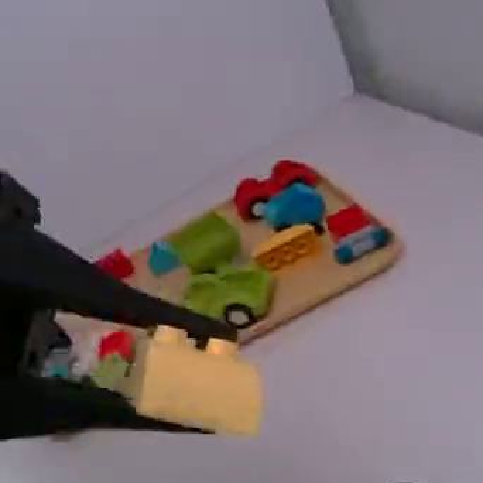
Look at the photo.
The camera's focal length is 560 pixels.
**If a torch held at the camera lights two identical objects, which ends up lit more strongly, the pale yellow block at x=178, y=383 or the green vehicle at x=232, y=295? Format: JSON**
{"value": "the pale yellow block"}

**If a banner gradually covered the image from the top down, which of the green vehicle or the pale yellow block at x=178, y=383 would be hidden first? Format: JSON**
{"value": "the green vehicle"}

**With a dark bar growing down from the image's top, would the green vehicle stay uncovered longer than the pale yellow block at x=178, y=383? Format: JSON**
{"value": "no"}

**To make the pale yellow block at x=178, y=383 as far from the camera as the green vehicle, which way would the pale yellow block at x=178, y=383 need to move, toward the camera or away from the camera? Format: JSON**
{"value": "away from the camera"}

